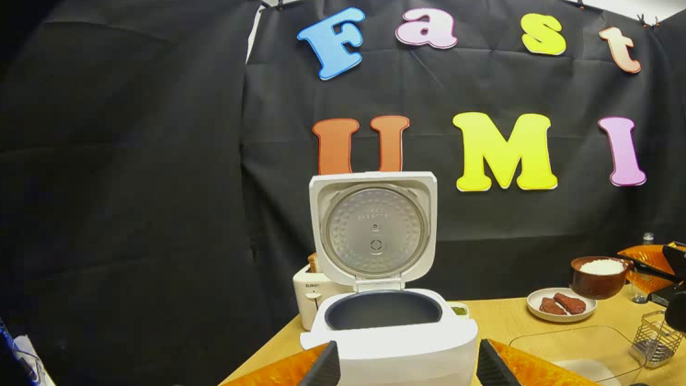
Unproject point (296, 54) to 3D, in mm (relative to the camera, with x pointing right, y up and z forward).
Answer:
(-212, 598, 1011)

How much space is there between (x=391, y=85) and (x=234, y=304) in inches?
38.06

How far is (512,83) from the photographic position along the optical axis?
825 mm

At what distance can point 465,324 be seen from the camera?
0.935ft

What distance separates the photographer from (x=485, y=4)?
0.840 meters

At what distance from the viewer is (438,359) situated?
0.250 m

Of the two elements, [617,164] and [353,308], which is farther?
[617,164]

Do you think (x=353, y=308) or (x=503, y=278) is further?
(x=503, y=278)

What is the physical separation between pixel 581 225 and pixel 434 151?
0.576 metres

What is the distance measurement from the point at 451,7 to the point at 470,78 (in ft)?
1.273

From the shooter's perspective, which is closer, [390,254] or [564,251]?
[390,254]

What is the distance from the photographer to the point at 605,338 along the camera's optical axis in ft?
1.130

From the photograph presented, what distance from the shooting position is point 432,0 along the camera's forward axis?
0.897m

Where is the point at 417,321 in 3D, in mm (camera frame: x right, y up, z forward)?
(117, -248, 443)

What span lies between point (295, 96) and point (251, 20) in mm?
490

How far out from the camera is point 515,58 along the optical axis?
2.677ft

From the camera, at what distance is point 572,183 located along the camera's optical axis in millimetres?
741

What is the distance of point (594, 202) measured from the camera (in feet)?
2.311

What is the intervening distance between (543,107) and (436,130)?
397 millimetres

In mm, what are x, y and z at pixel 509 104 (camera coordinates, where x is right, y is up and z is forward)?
(535, 357, 829)

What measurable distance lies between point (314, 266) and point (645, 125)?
128.1cm
